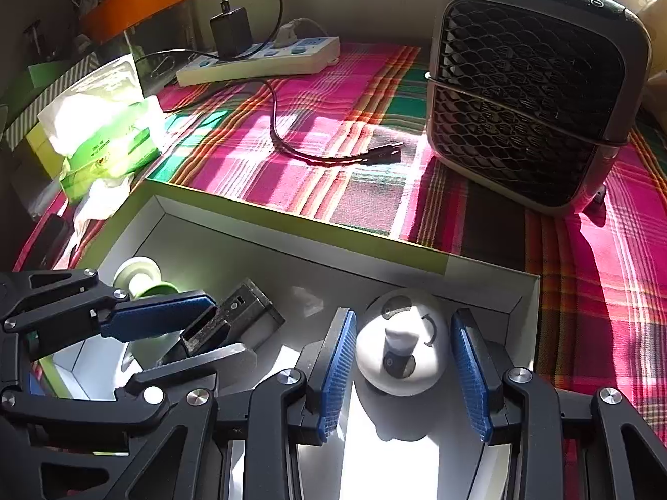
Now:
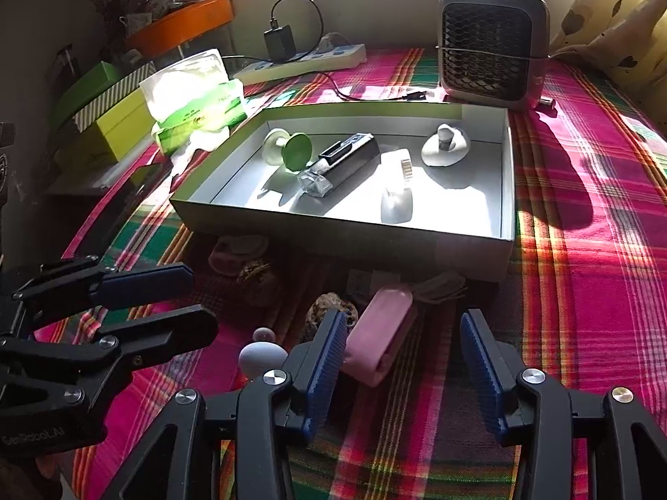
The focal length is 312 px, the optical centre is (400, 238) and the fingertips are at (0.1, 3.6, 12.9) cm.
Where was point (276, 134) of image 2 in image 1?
[136, 265]
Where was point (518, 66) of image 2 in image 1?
[574, 152]
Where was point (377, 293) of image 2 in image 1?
out of view
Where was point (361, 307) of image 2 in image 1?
out of view
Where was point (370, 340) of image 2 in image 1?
out of view
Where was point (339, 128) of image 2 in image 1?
[245, 235]
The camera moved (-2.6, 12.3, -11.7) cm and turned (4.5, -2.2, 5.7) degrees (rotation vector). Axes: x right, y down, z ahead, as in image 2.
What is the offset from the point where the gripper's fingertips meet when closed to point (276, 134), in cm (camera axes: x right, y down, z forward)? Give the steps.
In image 1: (136, 265)
Lens distortion: too large to triangulate
Depth by eye ≈ 24.1 cm
Right of the camera ≈ -10.6 cm
Down from the camera ≈ -8.9 cm
Offset = (right, down, depth) − fingertips = (-10.6, -8.9, 24.1) − (0.1, 3.6, 12.9) = (-10.7, -12.5, 11.2) cm
Between the fingers? no
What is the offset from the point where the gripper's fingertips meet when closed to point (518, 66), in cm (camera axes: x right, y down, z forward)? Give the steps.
In image 1: (574, 152)
Lens distortion: too large to triangulate
Depth by eye ≈ 24.9 cm
Right of the camera ≈ 11.2 cm
Down from the camera ≈ -16.4 cm
Offset = (right, down, depth) − fingertips = (11.2, -16.4, 24.9) − (0.1, 3.6, 12.9) = (11.1, -20.0, 12.0) cm
Between the fingers? no
